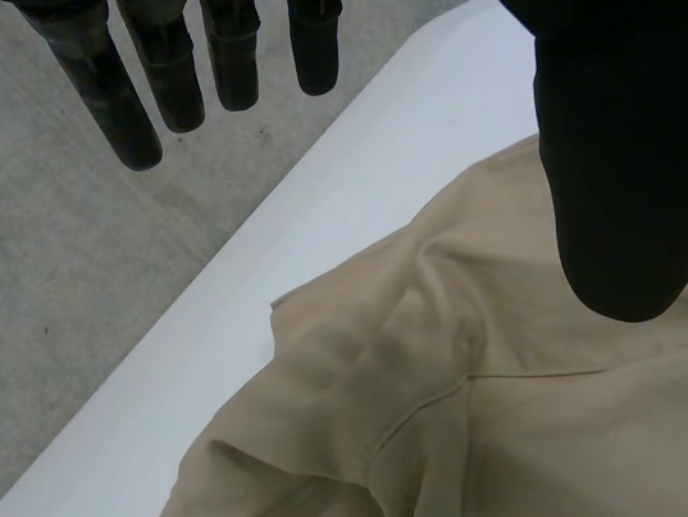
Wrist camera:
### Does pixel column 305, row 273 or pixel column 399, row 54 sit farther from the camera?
Pixel column 399, row 54

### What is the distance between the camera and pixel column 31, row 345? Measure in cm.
60.4cm

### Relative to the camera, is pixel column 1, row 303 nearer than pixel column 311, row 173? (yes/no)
Yes

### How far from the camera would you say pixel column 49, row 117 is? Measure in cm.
61.8cm

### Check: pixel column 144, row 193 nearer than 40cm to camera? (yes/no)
No

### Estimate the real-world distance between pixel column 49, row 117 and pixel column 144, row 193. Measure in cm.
14.6cm

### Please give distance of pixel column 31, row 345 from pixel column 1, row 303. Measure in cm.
6.2cm

